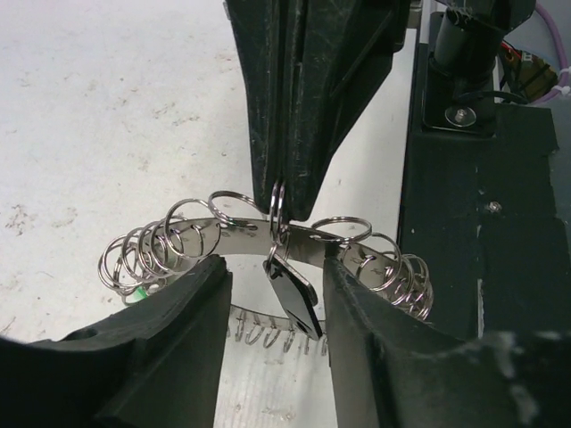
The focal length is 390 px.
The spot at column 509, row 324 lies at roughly 28 centimetres from the camera.
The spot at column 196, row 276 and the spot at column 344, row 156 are 29 centimetres apart.
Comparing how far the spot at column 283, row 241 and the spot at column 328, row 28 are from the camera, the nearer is the spot at column 328, row 28.
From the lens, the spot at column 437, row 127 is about 38 centimetres away.
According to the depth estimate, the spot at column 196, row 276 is 12 centimetres from the camera.
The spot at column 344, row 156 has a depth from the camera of 38 centimetres.
